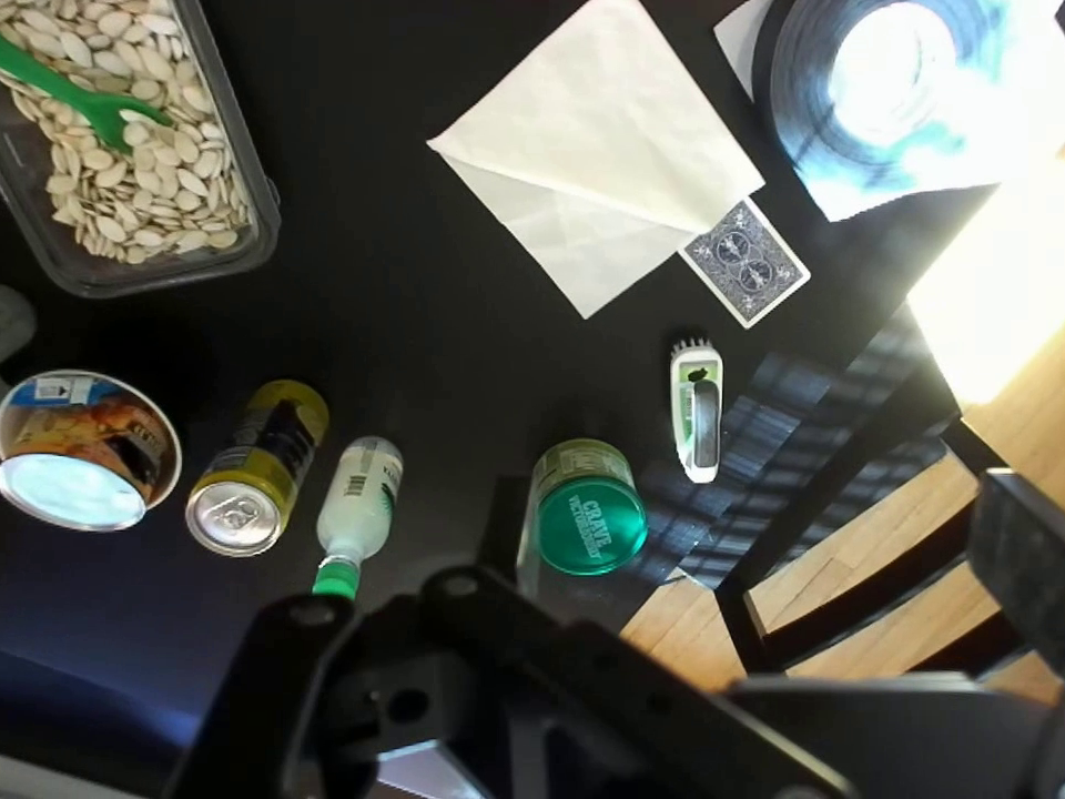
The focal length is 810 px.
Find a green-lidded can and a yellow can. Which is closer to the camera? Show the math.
Green-lidded can: pixel (589, 514), depth ≈ 60.7 cm
Yellow can: pixel (244, 492), depth ≈ 49.1 cm
Comparison: 49.1 < 60.7
Answer: yellow can
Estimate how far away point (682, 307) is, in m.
0.61
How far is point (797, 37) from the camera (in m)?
0.50
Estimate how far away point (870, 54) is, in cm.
50.2
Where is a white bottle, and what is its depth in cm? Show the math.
Pixel: (358, 512)
Opposite edges: (321, 508), (389, 525)
Span in the image = sqrt((389 - 321)^2 + (525 - 508)^2) = 70 px
Actual span ≈ 4.8 cm
Depth = focal length * actual span / span in the image = 810 * 4.8 / 70 = 55.5 cm
